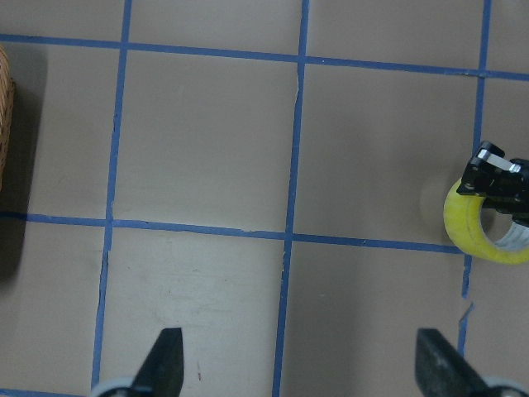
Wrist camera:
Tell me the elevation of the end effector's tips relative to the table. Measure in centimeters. 35.2
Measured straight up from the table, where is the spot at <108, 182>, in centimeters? 0.0
